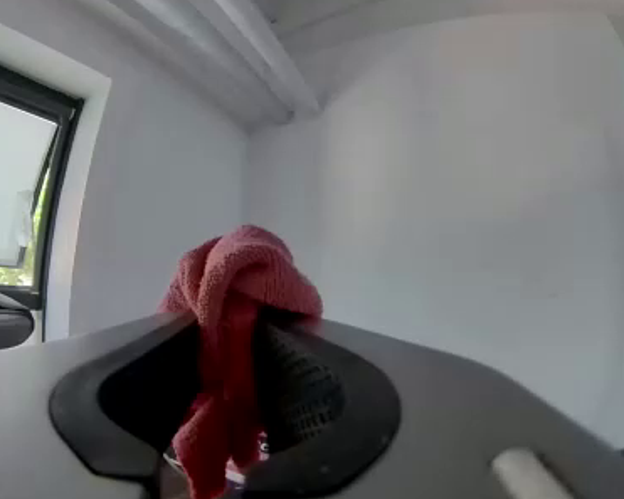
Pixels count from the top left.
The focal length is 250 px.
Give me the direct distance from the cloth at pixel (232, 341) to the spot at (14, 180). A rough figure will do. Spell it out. one hundred thirty-four centimetres
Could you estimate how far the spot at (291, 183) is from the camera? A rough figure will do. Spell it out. one hundred forty-eight centimetres
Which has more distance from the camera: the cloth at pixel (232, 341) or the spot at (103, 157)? the spot at (103, 157)
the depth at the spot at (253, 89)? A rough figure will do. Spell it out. one hundred thirteen centimetres
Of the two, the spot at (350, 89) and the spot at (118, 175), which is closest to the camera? the spot at (118, 175)
